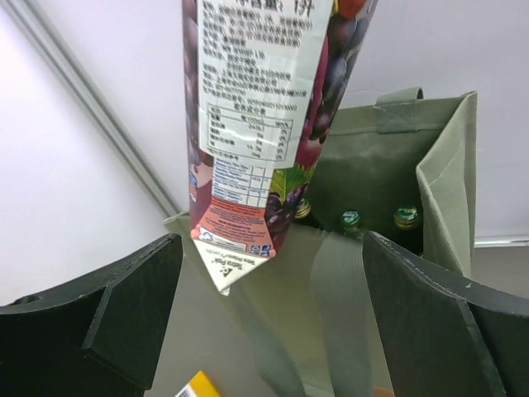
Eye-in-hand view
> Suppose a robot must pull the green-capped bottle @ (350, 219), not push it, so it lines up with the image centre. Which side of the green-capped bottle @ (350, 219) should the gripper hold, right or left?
left
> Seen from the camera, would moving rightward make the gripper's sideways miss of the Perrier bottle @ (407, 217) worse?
no
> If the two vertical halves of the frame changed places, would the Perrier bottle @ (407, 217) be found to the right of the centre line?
no
